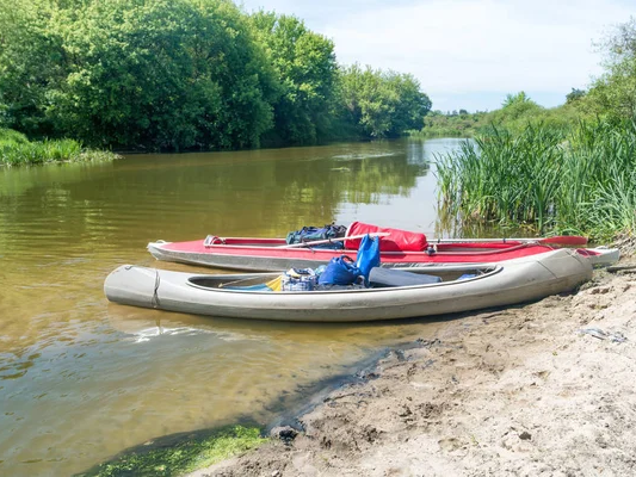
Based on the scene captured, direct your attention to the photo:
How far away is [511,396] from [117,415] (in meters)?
2.60

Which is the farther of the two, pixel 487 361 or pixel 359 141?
pixel 359 141

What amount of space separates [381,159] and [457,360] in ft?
77.2

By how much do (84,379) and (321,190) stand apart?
11457mm

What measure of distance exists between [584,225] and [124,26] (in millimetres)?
23491

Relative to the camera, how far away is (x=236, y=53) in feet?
107

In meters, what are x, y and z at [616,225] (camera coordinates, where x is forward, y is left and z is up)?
(7.26, -3.94, 0.17)

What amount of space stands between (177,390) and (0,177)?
16058mm

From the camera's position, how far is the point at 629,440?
2644 millimetres

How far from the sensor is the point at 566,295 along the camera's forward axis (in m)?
5.73

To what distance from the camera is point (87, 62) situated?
2507 centimetres

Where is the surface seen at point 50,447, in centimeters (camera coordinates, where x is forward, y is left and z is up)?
(351, 166, -130)

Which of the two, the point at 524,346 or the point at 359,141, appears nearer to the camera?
the point at 524,346

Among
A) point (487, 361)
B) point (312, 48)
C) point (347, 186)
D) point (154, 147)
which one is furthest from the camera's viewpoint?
point (312, 48)

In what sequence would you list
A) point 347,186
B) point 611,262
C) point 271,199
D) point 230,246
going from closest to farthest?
point 611,262, point 230,246, point 271,199, point 347,186

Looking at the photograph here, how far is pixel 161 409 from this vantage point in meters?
3.90

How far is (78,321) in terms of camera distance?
5676 millimetres

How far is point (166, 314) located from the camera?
19.2 ft

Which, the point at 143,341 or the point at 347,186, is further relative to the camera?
the point at 347,186

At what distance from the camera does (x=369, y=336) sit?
5208mm

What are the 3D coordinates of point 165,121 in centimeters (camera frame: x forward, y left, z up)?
(2954, 802, 618)

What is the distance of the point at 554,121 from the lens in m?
21.7

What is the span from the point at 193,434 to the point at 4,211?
32.5 ft
